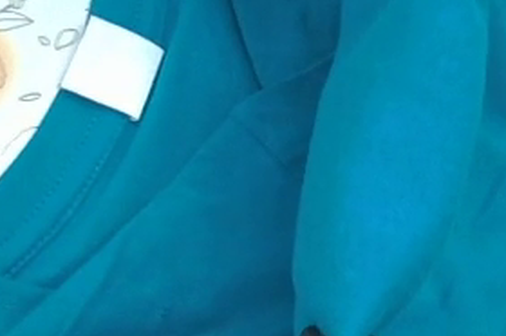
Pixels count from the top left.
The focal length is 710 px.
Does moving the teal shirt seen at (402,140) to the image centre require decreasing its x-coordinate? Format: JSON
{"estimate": "yes"}
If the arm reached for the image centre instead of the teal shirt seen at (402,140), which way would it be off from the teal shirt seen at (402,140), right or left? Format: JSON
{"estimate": "left"}
